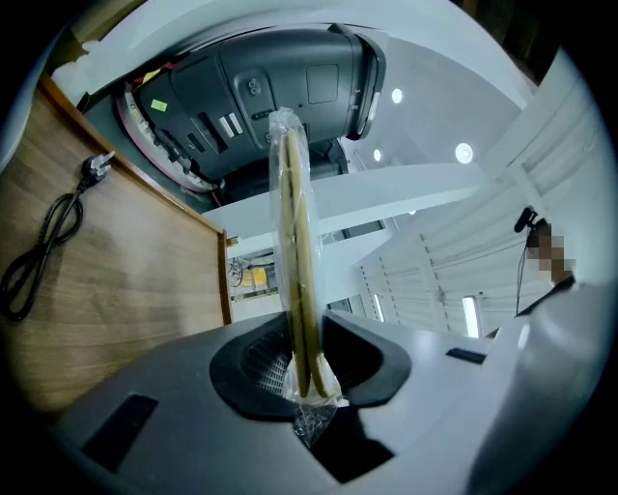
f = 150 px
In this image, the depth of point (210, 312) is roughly 9.8 inches.
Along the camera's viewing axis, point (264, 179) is 36.1 inches out.
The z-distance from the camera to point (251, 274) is 57.9 inches.
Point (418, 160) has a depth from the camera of 109.3 inches.
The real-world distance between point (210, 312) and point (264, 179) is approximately 34.9 inches.
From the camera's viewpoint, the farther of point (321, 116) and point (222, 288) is point (321, 116).
